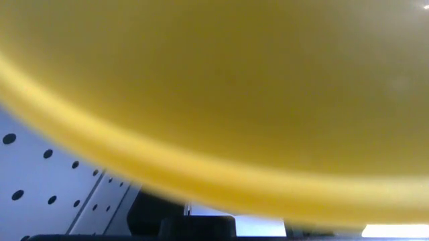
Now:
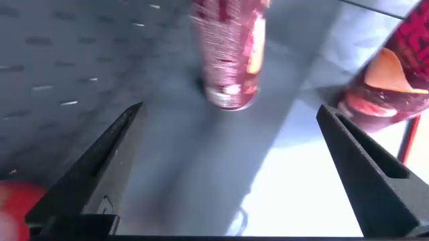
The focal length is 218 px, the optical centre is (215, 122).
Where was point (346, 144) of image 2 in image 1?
on the gripper
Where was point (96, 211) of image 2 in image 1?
on the gripper
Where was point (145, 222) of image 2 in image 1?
out of view
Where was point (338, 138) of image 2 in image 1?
on the gripper
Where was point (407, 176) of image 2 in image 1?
on the gripper
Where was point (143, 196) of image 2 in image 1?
out of view
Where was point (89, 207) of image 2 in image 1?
on the gripper
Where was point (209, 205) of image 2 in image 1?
out of view
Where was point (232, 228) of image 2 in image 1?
out of view
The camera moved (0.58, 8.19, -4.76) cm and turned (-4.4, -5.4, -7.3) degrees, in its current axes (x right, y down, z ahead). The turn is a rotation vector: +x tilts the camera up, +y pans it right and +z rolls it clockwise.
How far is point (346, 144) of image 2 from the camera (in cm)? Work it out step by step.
In image 1: it moves with the camera, so can't triangulate
Depth by eye ≈ 9.8 cm
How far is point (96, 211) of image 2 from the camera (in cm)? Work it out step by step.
In image 1: it moves with the camera, so can't triangulate
Depth by eye ≈ 7.1 cm
